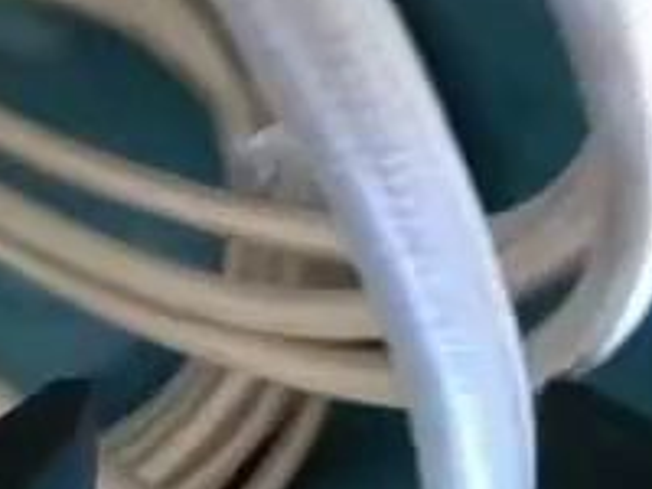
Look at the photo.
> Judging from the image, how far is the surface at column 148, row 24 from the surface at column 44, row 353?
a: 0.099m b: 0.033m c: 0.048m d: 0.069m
d
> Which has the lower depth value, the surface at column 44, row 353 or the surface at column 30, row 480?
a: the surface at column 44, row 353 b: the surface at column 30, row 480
b
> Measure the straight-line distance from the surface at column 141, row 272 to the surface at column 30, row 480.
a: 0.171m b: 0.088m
b
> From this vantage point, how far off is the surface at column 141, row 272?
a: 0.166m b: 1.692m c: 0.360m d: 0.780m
a
